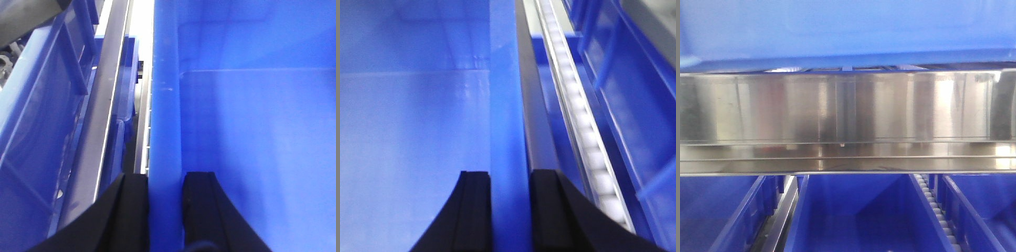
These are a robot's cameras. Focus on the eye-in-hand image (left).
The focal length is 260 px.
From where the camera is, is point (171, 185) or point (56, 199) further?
point (56, 199)

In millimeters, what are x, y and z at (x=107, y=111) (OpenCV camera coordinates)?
(-76, -5, 360)

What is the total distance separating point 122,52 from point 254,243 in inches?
16.68

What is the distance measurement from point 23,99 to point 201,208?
156mm

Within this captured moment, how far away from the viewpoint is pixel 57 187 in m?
0.291

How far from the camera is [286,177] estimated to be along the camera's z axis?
0.271m

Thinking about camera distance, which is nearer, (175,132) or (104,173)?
(175,132)

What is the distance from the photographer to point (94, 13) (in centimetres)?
46.4

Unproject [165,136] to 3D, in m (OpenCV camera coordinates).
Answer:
(0.002, 0.010, 0.119)

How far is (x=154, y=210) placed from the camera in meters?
0.103

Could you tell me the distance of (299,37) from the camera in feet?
0.987

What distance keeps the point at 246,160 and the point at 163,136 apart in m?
0.185

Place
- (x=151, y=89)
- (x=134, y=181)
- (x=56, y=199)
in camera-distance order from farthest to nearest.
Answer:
(x=56, y=199), (x=151, y=89), (x=134, y=181)

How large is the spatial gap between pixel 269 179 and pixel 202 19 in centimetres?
17.8

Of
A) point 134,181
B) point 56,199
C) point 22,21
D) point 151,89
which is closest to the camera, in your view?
point 134,181

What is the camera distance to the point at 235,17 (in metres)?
0.273

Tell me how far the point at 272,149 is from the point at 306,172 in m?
0.040

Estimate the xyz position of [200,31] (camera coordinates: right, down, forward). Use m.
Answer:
(0.043, -0.091, 0.286)

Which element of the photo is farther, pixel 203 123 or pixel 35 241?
pixel 203 123

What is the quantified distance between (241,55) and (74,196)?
0.842 feet

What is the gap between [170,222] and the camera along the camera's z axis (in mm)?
102

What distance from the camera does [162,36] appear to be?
0.506 feet

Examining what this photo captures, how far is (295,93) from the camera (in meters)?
0.320
